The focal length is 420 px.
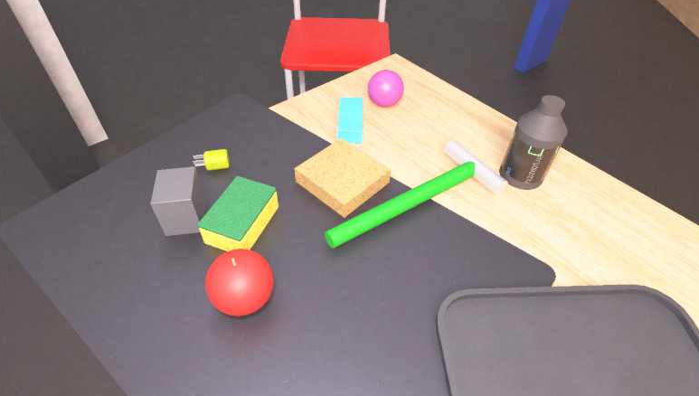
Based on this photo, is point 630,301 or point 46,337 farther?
point 46,337

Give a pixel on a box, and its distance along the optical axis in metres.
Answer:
(342, 176), 0.622 metres

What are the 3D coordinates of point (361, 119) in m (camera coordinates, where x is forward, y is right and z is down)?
(0.720, 0.020, -0.133)

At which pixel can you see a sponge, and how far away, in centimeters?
(239, 215), 55.2 centimeters

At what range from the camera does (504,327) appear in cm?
49.5

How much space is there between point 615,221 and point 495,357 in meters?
0.30

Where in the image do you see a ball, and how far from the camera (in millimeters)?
[385,89], 742 millimeters

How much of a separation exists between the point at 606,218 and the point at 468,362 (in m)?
0.32

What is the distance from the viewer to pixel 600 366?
18.39 inches

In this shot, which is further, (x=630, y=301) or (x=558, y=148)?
(x=558, y=148)

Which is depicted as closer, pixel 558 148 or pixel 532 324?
pixel 532 324

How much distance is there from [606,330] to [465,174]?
26.8 centimetres

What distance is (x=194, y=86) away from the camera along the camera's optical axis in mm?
2357

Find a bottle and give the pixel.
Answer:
(534,145)

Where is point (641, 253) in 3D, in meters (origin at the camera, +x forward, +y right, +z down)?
(0.576, 0.392, 0.075)

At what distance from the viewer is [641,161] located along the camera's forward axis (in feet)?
6.58

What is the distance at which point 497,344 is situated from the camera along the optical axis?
1.577 ft

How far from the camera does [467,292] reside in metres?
0.51

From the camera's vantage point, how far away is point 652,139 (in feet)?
6.94

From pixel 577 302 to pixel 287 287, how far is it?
0.35 meters

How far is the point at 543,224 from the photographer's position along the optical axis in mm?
607
